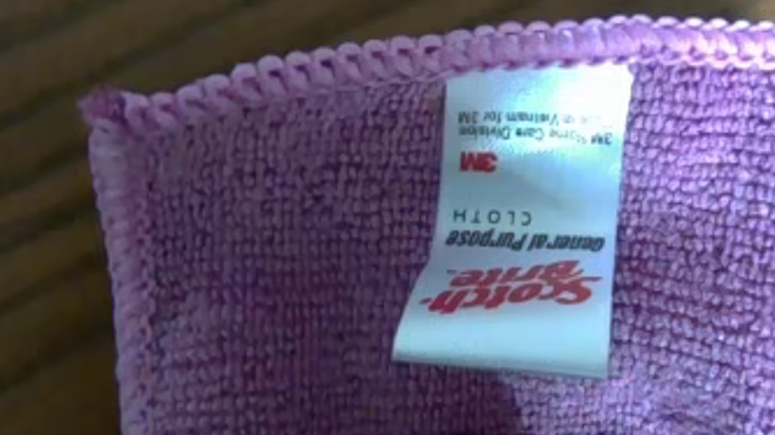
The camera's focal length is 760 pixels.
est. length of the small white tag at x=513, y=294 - 0.04 metres
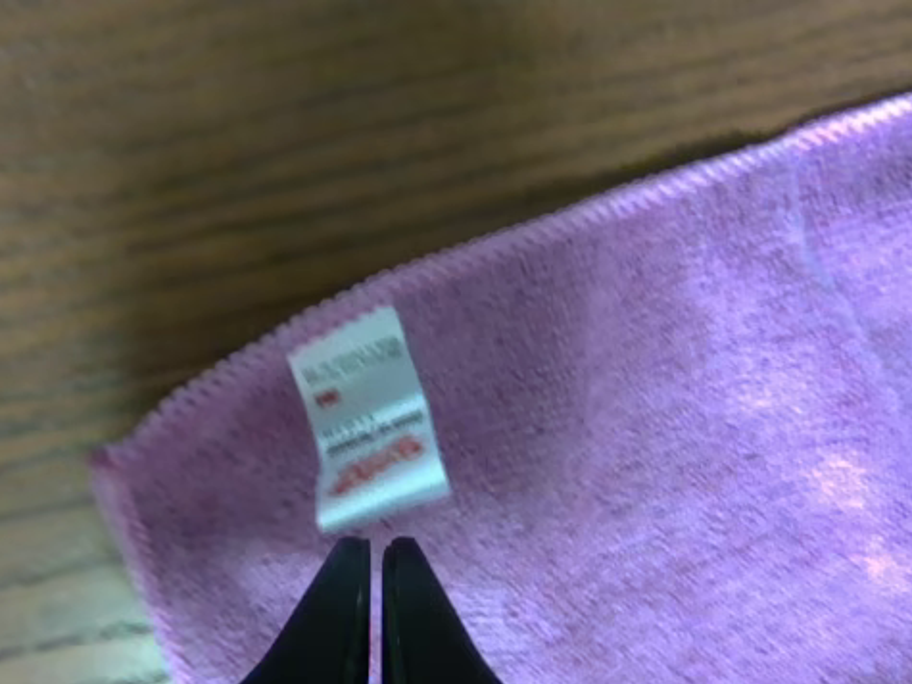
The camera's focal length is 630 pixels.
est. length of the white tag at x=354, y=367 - 0.03 metres
